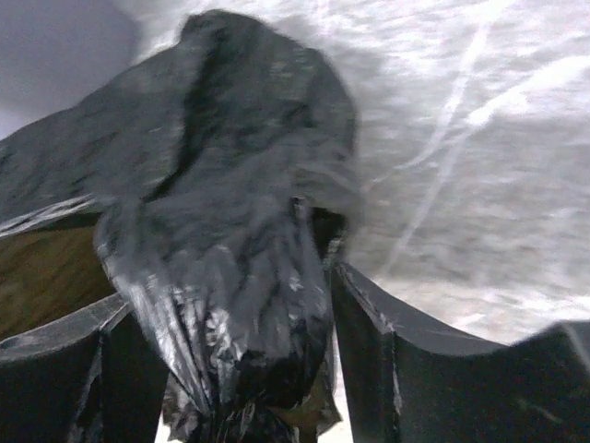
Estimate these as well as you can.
The straight-line distance between the surface at column 423, row 260 and the surface at column 418, row 46 is 21.0 centimeters.
Of the surface at column 558, row 114 and the surface at column 74, row 92, the shallower in depth is the surface at column 558, row 114.
The distance between the lens and the surface at column 481, row 253 is 33.7 centimeters.
The surface at column 490, row 283 has a depth from the camera of 32.9 centimeters.
The surface at column 421, row 143 sits 37.7 centimeters from the camera.
From the lens, the surface at column 418, row 46 is about 39.7 centimeters away.
